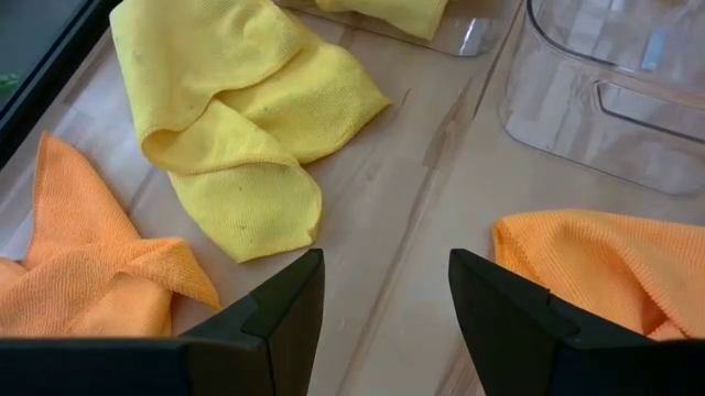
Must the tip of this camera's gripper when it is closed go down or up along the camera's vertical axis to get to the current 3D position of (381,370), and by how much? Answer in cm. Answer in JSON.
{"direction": "down", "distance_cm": 9.0}

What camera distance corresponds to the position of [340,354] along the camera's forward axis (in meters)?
0.23

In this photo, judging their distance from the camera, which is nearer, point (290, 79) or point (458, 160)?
point (458, 160)

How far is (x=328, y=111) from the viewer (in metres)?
0.27

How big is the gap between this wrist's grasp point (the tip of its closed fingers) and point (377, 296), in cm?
14.1

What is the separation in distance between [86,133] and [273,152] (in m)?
0.19

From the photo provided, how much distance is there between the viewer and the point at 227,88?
291 millimetres

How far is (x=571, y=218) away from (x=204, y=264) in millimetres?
247

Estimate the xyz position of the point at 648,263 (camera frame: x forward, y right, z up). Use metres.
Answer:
(0.192, 0.160, -0.034)

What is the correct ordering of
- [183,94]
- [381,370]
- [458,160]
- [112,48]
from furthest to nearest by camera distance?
[112,48]
[183,94]
[458,160]
[381,370]

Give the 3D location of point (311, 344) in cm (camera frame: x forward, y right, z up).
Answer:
(8.8, -1.1, -3.6)

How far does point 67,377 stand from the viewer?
36 mm

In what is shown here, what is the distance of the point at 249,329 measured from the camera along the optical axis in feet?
0.20

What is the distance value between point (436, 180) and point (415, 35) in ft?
0.41

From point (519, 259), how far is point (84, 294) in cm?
29.2

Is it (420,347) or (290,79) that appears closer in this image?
(420,347)

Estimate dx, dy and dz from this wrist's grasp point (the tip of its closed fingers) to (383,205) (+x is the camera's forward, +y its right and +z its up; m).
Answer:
(0.151, 0.011, 0.016)

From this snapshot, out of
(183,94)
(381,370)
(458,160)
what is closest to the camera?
(381,370)

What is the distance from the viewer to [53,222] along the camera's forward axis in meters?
0.28

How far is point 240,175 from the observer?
10.22 inches

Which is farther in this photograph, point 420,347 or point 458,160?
point 458,160

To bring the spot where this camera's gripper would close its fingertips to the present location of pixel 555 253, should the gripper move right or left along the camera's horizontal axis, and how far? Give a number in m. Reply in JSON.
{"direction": "right", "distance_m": 0.105}

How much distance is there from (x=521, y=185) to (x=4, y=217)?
0.42m

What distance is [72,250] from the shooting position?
249 mm

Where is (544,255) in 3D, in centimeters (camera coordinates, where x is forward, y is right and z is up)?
(20.6, 11.0, -3.2)

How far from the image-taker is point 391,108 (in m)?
0.28

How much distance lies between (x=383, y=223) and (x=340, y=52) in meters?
0.14
